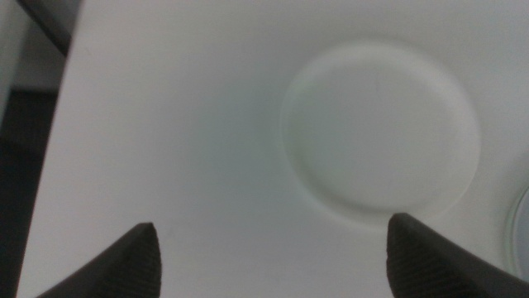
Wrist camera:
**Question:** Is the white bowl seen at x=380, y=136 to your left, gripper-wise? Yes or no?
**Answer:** no

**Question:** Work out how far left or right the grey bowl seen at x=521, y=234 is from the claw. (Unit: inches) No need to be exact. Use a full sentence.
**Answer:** Seen from the wrist camera, the grey bowl seen at x=521, y=234 is offset from the fingertips by 9 in to the right.

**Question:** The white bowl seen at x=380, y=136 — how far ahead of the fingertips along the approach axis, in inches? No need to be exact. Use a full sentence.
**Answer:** For the fingertips to be even with the white bowl seen at x=380, y=136, the arm must advance 10 in.

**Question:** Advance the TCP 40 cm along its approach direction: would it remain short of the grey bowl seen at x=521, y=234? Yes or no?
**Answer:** no

